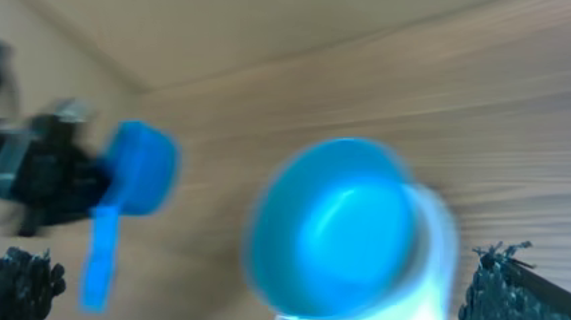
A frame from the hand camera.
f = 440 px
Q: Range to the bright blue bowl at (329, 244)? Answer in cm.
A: About 43.3 cm.
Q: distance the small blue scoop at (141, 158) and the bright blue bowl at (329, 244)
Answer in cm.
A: About 20.2 cm.
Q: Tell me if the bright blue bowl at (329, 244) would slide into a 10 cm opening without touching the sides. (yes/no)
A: No.
